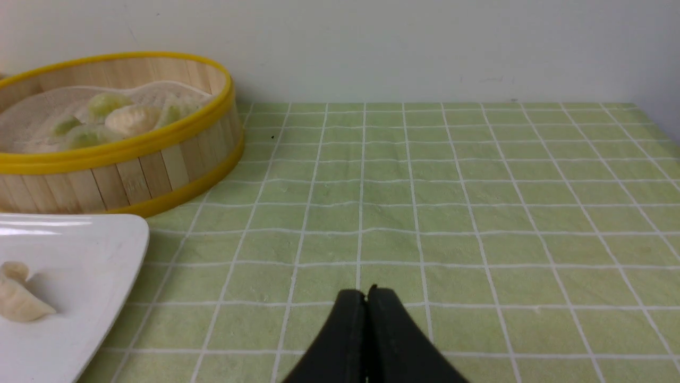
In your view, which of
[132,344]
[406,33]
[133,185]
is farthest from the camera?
[406,33]

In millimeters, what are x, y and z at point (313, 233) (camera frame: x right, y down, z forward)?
(-30, 27, 392)

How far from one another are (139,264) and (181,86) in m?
0.285

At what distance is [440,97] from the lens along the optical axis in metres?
0.606

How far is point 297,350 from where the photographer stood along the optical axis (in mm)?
295

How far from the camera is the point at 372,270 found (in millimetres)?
352

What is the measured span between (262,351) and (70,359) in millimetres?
114

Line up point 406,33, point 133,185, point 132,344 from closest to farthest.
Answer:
1. point 132,344
2. point 133,185
3. point 406,33

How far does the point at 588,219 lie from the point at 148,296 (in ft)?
1.131

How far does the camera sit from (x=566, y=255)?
1.181 ft

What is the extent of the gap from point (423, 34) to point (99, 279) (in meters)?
0.420

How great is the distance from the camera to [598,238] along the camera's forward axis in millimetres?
375

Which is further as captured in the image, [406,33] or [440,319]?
[406,33]

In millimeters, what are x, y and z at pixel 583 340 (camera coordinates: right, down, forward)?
(141, 85, 294)

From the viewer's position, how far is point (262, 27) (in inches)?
22.24

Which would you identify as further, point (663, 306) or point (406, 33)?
point (406, 33)

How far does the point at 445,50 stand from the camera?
57.0cm

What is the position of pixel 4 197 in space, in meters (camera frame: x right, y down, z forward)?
(-0.283, -0.002, 0.395)

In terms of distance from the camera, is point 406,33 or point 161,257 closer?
point 161,257

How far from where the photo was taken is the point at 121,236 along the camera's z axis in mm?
372

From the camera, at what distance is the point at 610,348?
28.8cm

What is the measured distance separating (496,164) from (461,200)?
0.257 feet

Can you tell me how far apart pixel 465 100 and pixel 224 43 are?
0.993ft
